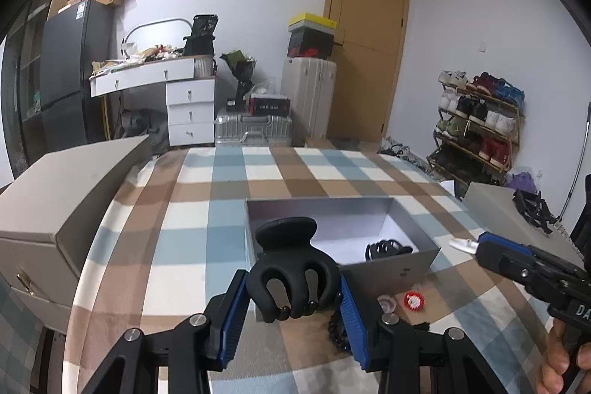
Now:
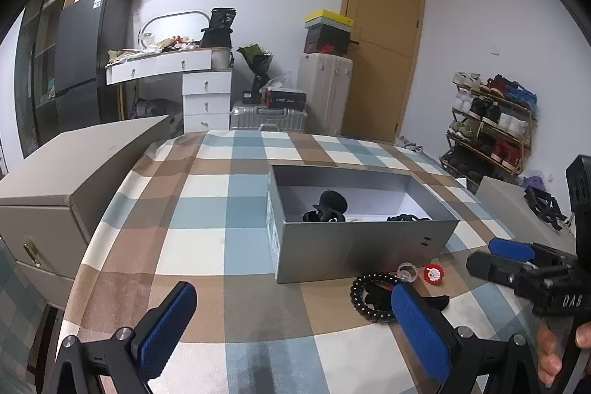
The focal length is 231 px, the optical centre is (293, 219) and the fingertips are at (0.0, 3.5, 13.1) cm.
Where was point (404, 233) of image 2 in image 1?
[382, 268]
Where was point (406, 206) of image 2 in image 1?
[387, 229]
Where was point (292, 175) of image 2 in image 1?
[266, 209]
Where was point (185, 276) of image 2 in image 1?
[170, 316]
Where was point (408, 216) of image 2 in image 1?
[389, 242]
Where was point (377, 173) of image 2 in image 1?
[357, 199]
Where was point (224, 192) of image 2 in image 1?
[204, 222]
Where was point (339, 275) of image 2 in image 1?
[316, 310]
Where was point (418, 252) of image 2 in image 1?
[398, 281]
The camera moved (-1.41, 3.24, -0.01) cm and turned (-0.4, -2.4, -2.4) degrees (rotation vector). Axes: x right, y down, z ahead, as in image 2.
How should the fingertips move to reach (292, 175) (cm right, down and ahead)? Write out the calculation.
Match in image 1: (266, 209)
Lens distortion: small
Without the rotation = (266, 209) rotated by (0.4, 2.4, 2.4) degrees = (276, 207)
Parallax in y = 207 - 175 = 32 px
Pixels from centre = 207 - 219 = -12 px
Depth = (focal length × move down - pixels from centre × move ahead) / parallax = (231 × 3.24 - (-12) × (-0.01)) / 32 = (748.44 - 0.12) / 32 = 748.32 / 32 = 23.4 cm
Right of the camera = (x - centre x) × depth / focal length = (292 - 293) × 23.4 / 231 = -0.1 cm
Down from the camera = (y - centre y) × depth / focal length = (175 - 219) × 23.4 / 231 = -4.5 cm
From the fingertips = (right, down, depth) - fingertips = (-0.1, -4.5, 23.4) - (0.0, 3.5, 13.1) = (-0.1, -8.0, 10.3) cm
Between the fingers? no
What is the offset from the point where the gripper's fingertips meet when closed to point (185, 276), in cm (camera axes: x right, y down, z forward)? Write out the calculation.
Match in image 1: (170, 316)
Lens distortion: too large to triangulate
Depth ≈ 17.7 cm
Right of the camera ≈ -9.3 cm
Down from the camera ≈ 4.9 cm
From the fingertips = (right, down, depth) - fingertips = (-9.3, 4.9, 17.7) - (0.0, 3.5, 13.1) = (-9.3, 1.4, 4.6) cm
Between the fingers? no
